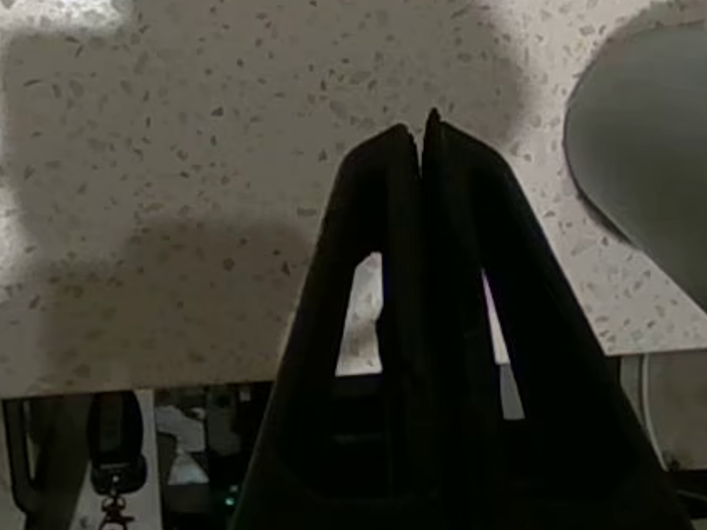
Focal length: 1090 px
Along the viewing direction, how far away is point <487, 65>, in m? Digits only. 0.313
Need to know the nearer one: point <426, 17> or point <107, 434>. point <426, 17>
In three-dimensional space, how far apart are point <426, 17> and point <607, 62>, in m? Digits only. 0.053
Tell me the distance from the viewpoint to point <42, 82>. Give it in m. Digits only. 0.291
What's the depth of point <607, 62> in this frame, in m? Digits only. 0.308
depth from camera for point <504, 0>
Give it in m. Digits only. 0.308
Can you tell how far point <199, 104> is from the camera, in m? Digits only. 0.301
